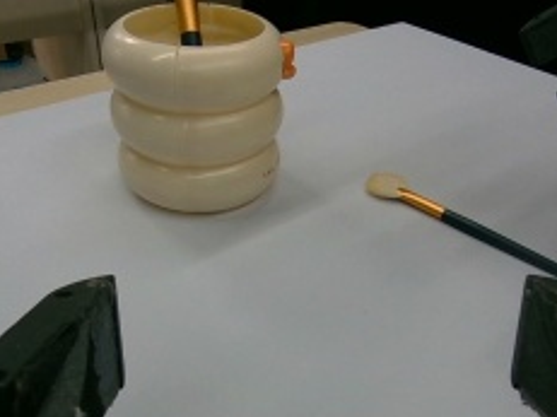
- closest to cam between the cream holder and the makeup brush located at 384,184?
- the cream holder
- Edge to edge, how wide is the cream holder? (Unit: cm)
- approximately 9.5 centimetres
